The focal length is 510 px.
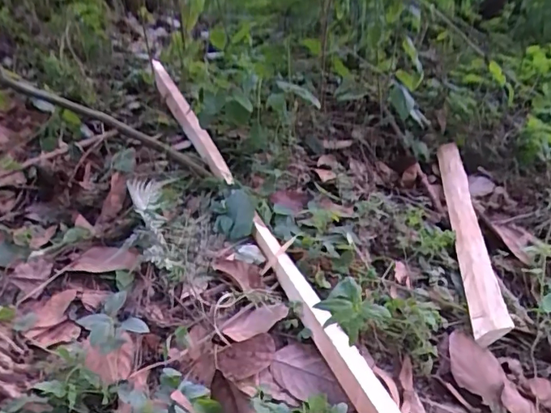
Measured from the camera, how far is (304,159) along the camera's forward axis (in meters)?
1.09

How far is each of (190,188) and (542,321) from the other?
2.089 ft

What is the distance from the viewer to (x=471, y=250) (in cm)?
84.6

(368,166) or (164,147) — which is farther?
(368,166)

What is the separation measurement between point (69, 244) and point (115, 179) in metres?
0.17

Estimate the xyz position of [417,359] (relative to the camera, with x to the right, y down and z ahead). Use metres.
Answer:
(0.202, 0.217, 0.711)

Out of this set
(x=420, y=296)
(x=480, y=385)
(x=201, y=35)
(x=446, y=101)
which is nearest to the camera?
(x=480, y=385)

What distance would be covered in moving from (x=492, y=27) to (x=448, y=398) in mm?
1246

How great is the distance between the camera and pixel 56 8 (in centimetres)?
154.8

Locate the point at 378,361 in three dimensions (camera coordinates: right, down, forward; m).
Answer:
(0.146, 0.222, 0.717)

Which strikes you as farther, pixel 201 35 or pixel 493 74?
pixel 201 35

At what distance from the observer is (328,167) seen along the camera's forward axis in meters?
1.09

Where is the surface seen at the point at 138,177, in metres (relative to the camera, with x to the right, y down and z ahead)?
(-0.258, -0.054, 0.957)

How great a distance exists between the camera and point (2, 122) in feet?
4.12

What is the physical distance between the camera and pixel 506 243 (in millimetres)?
941

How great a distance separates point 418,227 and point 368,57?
63.3cm

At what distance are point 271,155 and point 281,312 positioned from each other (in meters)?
0.41

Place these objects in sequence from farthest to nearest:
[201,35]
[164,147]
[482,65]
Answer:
[201,35] > [482,65] > [164,147]

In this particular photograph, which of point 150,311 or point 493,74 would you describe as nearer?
point 150,311

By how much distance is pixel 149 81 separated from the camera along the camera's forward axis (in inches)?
56.33

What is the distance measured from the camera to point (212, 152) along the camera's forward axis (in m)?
1.06

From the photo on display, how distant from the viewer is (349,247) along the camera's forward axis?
0.81 meters

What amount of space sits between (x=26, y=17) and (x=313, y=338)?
4.744 ft
